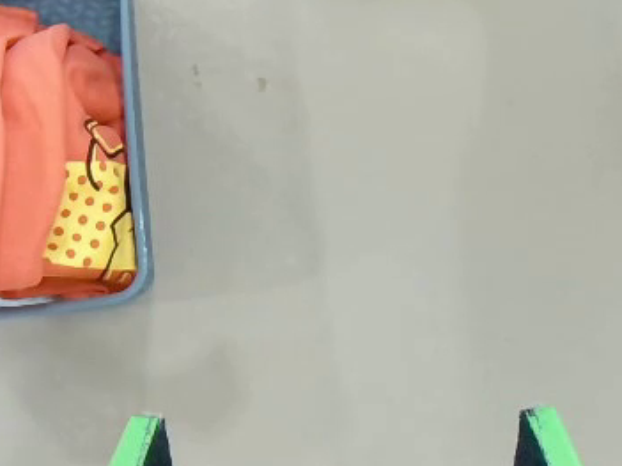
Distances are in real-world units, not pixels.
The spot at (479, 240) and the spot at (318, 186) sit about 149 mm from each other.
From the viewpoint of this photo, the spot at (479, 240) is 547 mm away.
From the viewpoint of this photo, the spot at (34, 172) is 348 mm away.
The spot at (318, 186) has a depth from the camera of 535 mm.
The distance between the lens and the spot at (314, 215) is 531 mm.
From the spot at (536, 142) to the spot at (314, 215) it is 220 mm.
